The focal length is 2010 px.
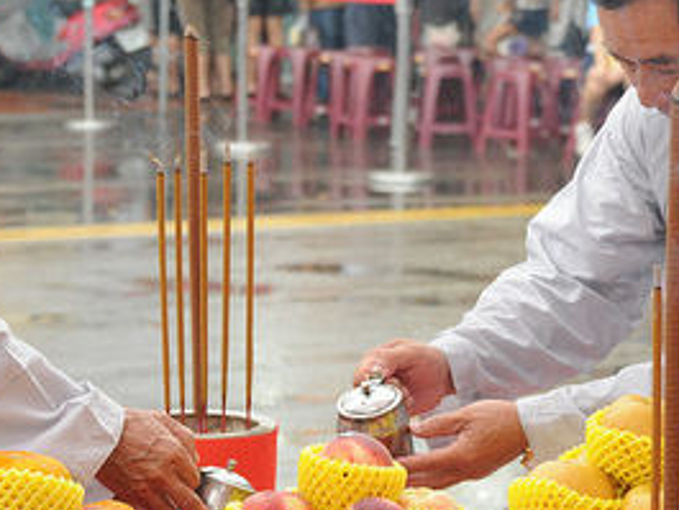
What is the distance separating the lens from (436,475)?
246 centimetres

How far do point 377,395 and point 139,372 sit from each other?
171 inches

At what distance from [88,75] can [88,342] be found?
6.10m

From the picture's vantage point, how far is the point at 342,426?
246cm

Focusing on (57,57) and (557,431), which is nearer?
(557,431)

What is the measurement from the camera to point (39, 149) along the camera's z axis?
13.5 meters

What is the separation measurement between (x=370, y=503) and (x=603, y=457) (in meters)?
0.28

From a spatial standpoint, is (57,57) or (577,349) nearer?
(577,349)

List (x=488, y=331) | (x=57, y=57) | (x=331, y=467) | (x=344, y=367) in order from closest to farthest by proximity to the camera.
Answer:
(x=331, y=467), (x=488, y=331), (x=344, y=367), (x=57, y=57)

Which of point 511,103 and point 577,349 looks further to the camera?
point 511,103

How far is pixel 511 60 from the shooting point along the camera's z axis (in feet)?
44.2

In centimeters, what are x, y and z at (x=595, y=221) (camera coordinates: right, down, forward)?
(37, -5, 290)

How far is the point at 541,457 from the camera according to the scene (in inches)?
97.9

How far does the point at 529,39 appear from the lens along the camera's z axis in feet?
43.9

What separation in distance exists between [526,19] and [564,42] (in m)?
0.31

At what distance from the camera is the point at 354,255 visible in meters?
9.57

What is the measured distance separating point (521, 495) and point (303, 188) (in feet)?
31.9

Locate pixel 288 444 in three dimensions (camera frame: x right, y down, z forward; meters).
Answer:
(-0.15, 0.55, 5.81)

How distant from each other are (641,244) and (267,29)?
11470 millimetres

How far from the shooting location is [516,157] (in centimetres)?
1348

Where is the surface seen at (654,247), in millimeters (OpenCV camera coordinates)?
(455, -11, 2909)

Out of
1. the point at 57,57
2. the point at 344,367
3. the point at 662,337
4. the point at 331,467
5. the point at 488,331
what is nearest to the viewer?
the point at 662,337

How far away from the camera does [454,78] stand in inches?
532
